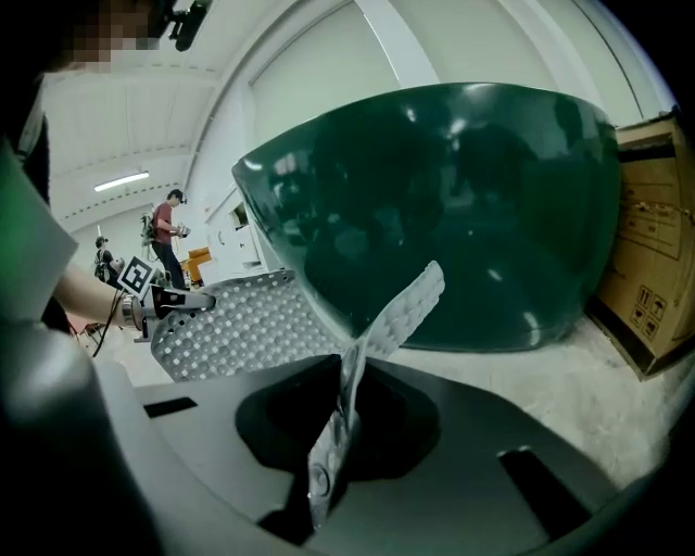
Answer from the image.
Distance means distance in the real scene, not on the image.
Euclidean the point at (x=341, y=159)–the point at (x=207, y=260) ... 130.0 inches
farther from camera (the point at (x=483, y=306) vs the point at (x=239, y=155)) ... the point at (x=239, y=155)
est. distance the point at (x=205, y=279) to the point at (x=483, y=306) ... 119.6 inches
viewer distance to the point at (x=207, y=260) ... 95.5 inches
